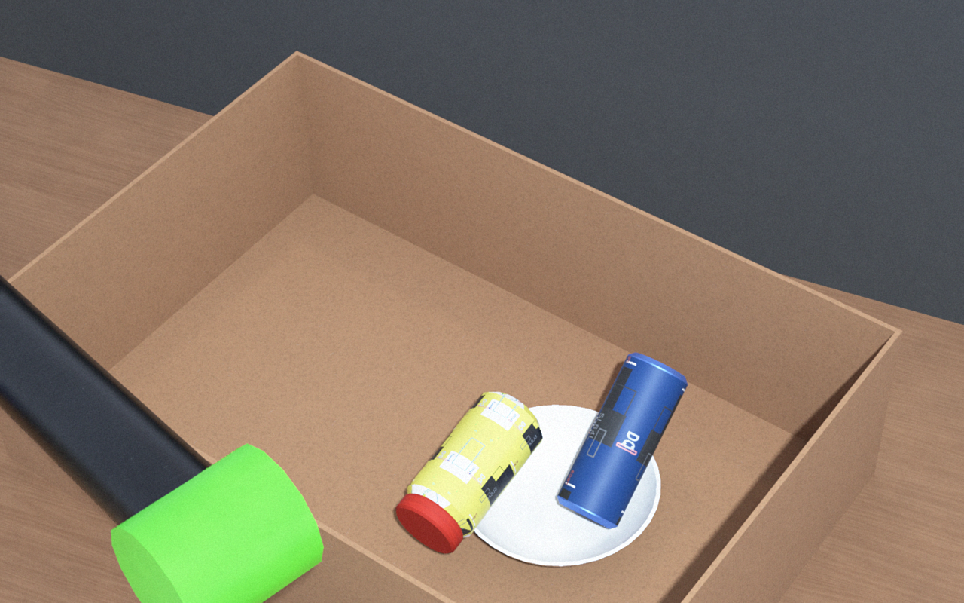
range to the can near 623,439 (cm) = 148
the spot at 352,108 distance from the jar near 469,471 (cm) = 40
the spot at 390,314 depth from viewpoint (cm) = 170
